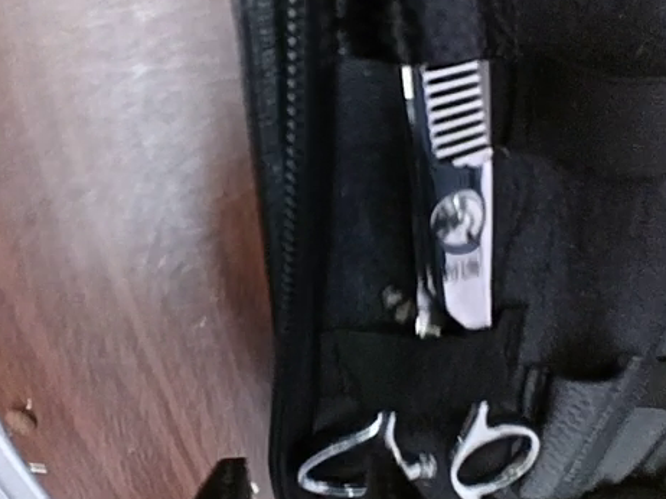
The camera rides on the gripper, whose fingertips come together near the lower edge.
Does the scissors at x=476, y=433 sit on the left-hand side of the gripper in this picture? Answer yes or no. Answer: no
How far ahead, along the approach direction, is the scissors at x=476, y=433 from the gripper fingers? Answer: To be level with the scissors at x=476, y=433, the gripper must still advance 0.2 inches.
